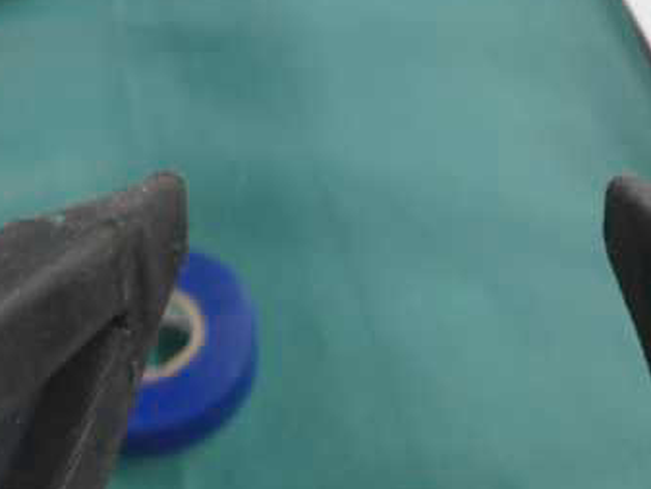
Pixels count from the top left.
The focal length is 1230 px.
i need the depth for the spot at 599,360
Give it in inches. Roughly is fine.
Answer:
18 in.
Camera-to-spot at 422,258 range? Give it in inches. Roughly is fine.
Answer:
19 in.
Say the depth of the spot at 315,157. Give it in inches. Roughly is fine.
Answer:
20 in.
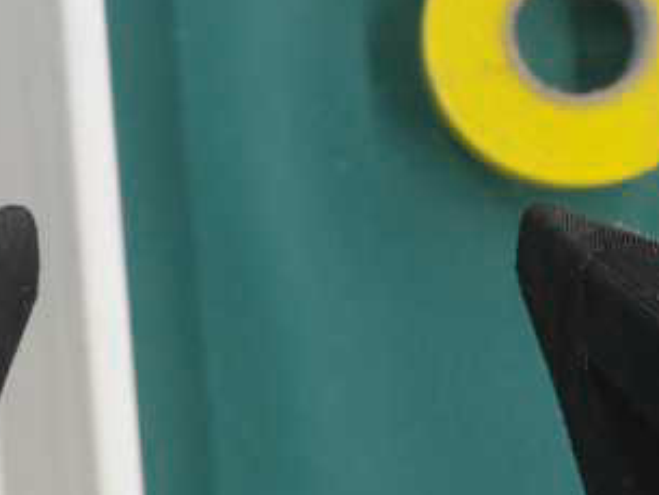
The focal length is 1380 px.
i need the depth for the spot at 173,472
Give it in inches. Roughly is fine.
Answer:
14 in.
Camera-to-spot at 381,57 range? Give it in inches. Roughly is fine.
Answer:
14 in.
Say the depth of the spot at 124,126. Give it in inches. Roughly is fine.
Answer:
14 in.
